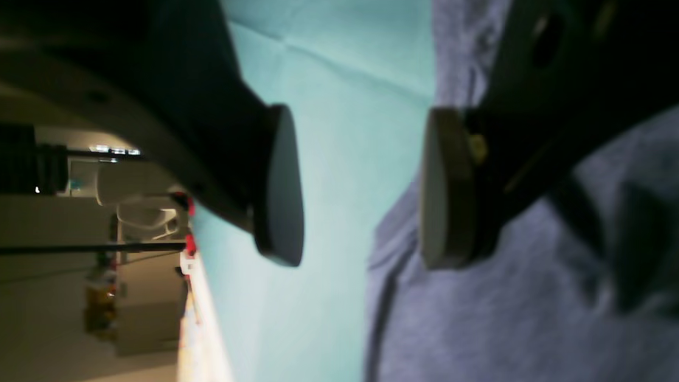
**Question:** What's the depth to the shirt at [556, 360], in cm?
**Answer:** The depth is 13.1 cm.

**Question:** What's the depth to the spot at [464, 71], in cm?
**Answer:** The depth is 18.0 cm.

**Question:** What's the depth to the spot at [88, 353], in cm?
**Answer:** The depth is 350.2 cm.

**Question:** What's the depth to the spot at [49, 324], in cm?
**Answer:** The depth is 347.9 cm.

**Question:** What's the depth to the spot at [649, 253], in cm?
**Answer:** The depth is 10.8 cm.

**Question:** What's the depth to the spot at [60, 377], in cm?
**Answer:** The depth is 333.1 cm.

